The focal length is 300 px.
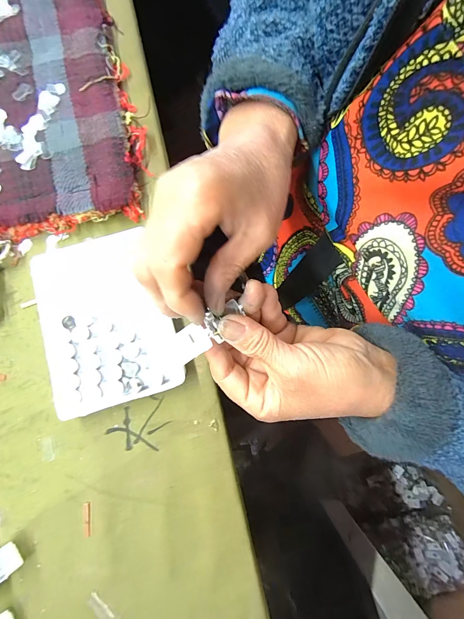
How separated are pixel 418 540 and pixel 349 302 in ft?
2.345

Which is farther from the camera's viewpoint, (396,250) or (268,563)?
(268,563)

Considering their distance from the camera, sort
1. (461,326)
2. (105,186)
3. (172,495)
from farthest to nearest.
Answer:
1. (105,186)
2. (172,495)
3. (461,326)

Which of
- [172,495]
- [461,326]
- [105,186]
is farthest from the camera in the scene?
[105,186]

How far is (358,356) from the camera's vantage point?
194 millimetres

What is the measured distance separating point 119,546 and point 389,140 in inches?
12.68

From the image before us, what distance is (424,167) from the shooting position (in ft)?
0.560

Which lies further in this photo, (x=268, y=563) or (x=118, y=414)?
(x=268, y=563)

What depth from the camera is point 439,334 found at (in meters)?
0.209

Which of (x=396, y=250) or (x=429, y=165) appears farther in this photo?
(x=396, y=250)

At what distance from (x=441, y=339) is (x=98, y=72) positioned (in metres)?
0.365

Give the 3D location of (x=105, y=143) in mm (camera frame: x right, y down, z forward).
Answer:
(-108, -142, 256)

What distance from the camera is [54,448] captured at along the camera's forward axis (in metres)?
0.224

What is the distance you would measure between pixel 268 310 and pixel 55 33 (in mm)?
339

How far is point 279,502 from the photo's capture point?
30.33 inches

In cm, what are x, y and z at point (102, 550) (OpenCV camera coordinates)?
(-9.1, 16.9, 21.1)

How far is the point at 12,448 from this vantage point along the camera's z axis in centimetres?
22.4

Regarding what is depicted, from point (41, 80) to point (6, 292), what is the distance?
0.643ft

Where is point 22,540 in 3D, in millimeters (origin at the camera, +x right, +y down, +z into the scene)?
(-147, 162, 211)

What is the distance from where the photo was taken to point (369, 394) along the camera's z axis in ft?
0.615

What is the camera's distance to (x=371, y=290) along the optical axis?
0.253 m

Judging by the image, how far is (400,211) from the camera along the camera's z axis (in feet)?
0.649

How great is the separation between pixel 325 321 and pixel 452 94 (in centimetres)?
23.6
